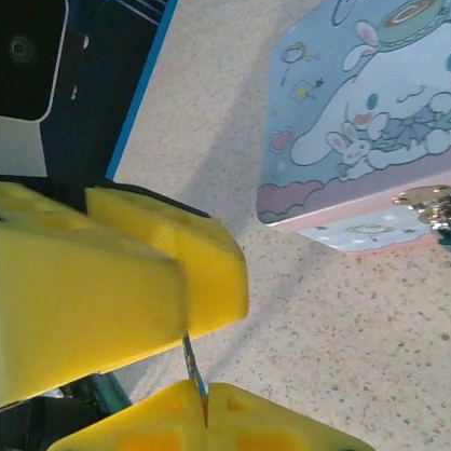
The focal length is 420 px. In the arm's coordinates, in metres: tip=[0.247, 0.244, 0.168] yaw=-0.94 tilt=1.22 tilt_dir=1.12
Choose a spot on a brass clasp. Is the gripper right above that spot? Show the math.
Brass clasp: pixel (432, 204)
Spot straight below the gripper: (207, 405)
Gap right in the image ≈ 0.021 m
Gap up in the image ≈ 0.085 m
Image right, in the arm's axes = (cos(yaw), sin(yaw)) = (cos(-0.94), sin(-0.94)) = (0.590, -0.808)
Image up, in the arm's axes = (-sin(yaw), cos(yaw)) = (0.808, 0.590)
Move = gap right × image right + gap up × image up = 0.021 × (0.590, -0.808) + 0.085 × (0.808, 0.590) = (0.081, 0.033) m
New position = tip + move = (0.247, 0.244) + (0.081, 0.033) = (0.328, 0.277) m
Length of the move = √(0.081² + 0.033²) = 0.087 m
Lined up (within 0.02 m)? 0.087 ≥ 0.02, so no
